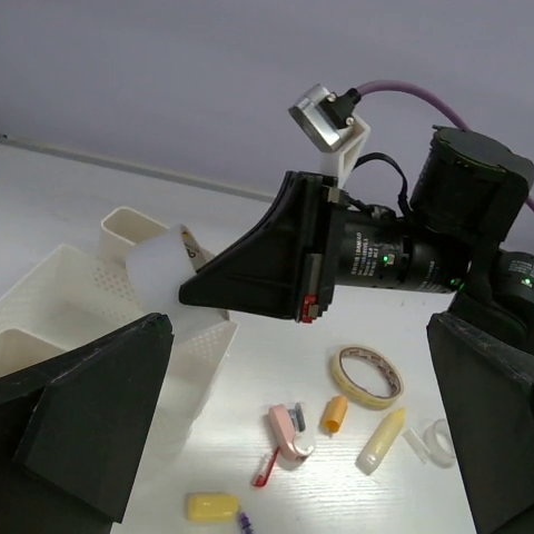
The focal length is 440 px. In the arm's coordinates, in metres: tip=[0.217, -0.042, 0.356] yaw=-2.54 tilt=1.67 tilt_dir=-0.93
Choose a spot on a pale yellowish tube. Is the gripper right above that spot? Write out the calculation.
Pale yellowish tube: at (391, 427)
Where the gripper would land: below the image
Gap right in the image: about 0.233 m
Gap up in the image: about 0.155 m
Image right, in the arm's axes = (cos(yaw), sin(yaw)) = (cos(-2.54), sin(-2.54)) = (-0.824, -0.566)
Image up, in the arm's axes = (-sin(yaw), cos(yaw)) = (0.566, -0.824)
Move = gap right * image right + gap up * image up = 0.233 * (-0.824, -0.566) + 0.155 * (0.566, -0.824) = (-0.104, -0.260) m
New position = tip + move = (0.217, -0.042) + (-0.104, -0.260) = (0.113, -0.302) m
Length of the move = sqrt((-0.104)^2 + (-0.260)^2) = 0.280 m
Lined up (within 0.02 m)? 0.280 >= 0.02, so no
